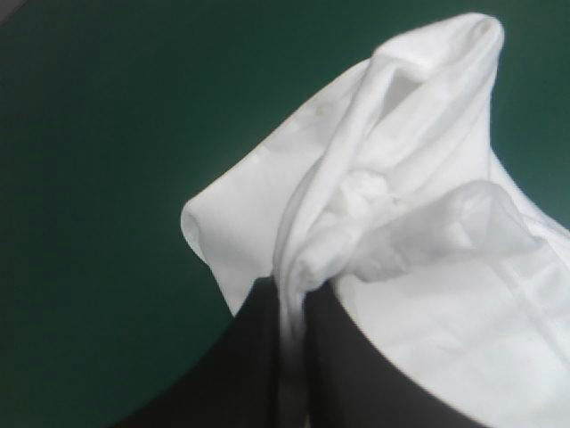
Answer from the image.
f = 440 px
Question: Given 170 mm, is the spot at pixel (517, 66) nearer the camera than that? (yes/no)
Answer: No

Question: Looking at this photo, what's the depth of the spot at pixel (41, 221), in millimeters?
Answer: Somewhere near 361 mm.

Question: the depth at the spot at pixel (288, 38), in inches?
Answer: Somewhere near 12.5 in.

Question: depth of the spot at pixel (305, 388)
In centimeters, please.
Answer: I'd estimate 10.7 cm.

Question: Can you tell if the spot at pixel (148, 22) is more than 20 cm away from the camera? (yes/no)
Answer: Yes

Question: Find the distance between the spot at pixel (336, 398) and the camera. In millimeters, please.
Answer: 66 mm, roughly.

